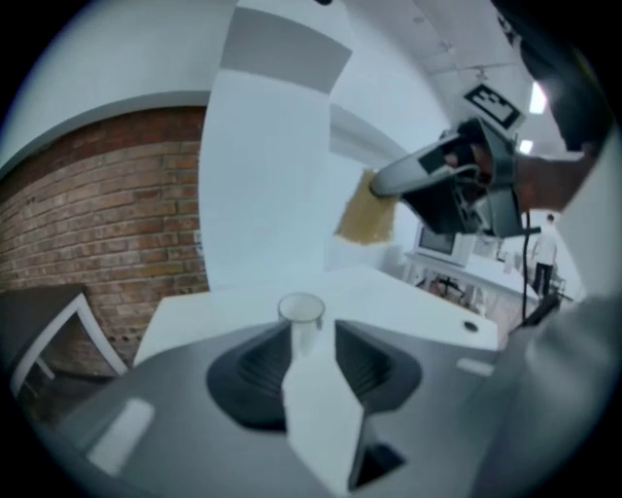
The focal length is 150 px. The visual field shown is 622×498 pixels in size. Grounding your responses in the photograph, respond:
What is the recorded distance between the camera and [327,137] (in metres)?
0.45

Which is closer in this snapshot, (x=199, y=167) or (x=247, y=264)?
(x=199, y=167)

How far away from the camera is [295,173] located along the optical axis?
1.418 feet

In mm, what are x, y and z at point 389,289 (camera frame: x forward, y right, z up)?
(468, 269, -144)

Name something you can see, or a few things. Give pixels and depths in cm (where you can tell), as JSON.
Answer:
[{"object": "cup", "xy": [300, 312]}, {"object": "small dark grommet", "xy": [470, 326]}, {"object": "scrubber", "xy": [366, 210], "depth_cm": 13.8}]

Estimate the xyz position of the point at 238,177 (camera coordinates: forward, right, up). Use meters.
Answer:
(0.354, -0.202, 0.194)

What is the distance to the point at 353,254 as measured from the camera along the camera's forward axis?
3.022ft

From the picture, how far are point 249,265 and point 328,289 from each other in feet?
0.85

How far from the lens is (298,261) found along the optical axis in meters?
0.52

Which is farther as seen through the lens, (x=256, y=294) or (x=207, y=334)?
(x=256, y=294)

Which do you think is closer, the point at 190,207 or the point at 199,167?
the point at 199,167

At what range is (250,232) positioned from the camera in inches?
16.06

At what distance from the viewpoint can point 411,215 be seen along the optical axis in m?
1.25

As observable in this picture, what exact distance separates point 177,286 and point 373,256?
3.868 ft

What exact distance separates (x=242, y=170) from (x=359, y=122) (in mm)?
616

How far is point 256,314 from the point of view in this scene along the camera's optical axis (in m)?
0.32

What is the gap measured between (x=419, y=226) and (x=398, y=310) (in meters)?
0.92

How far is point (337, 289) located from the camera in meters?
0.47
